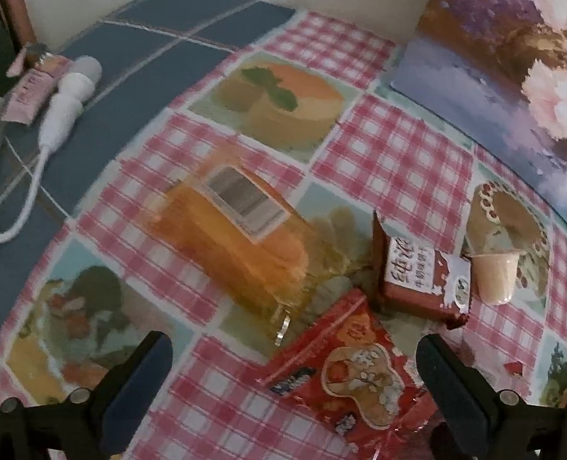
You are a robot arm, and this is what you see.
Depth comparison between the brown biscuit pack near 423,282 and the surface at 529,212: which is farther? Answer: the surface at 529,212
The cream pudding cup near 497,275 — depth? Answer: about 16.0 centimeters
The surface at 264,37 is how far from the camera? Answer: about 28.7 centimeters
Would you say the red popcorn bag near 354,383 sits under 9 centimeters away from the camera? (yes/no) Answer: no
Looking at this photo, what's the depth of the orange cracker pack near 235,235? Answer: about 13.9 centimeters
